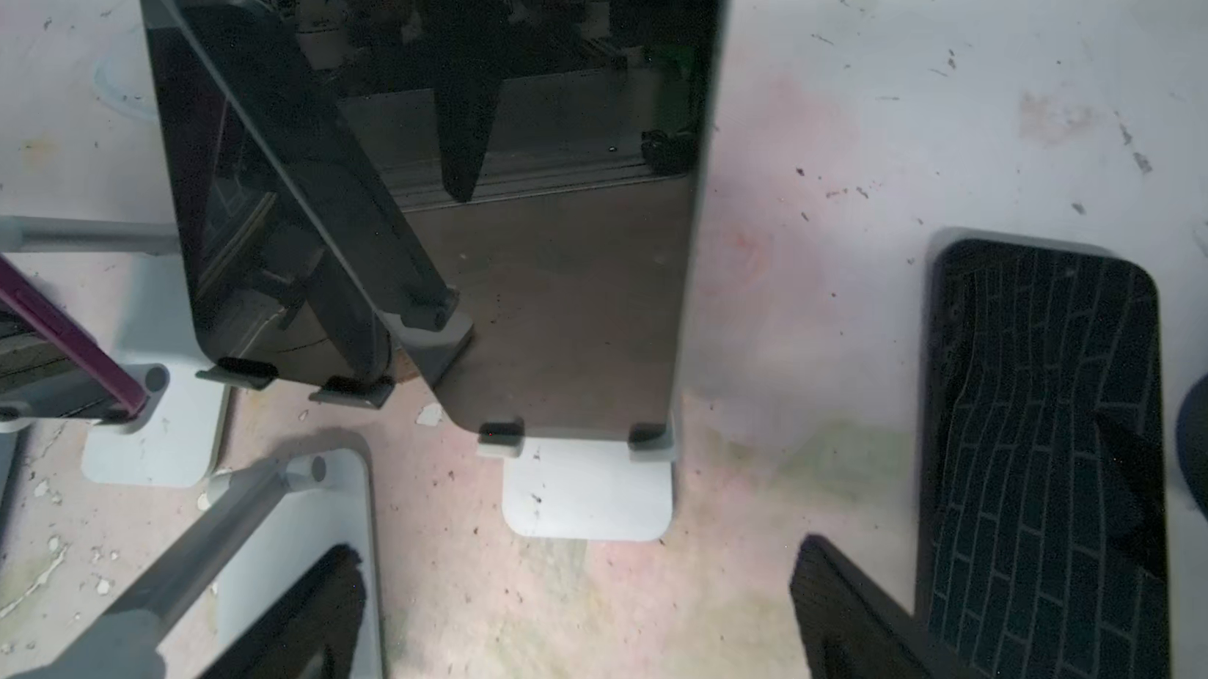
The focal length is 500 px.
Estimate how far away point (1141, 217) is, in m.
0.199
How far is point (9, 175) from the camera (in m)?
0.283
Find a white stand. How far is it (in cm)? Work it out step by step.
Position in the image: (590, 501)
Edge pixels: (502, 486), (674, 493)
Size in pixels = sqrt((674 - 502)^2 + (493 - 486)^2) = 172 px
Actual size: about 6.7 cm
Depth = focal length * actual size / size in pixels = 500 * 6.7 / 172 = 19.5 cm
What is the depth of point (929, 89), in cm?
22.4
